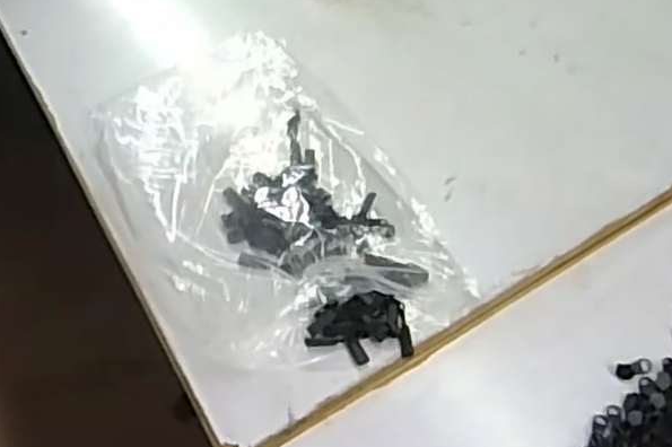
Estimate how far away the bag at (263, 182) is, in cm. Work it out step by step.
Endpoints: (177, 68), (365, 364)
Physical span ≈ 29.1 cm
Span in the image = √((365 − 177)² + (364 − 68)²) = 351 px
Focal length ≈ 770 px
Distance from the camera = focal length × physical span ÷ span in the image = 770 × 29.1 ÷ 351 = 63.8 cm
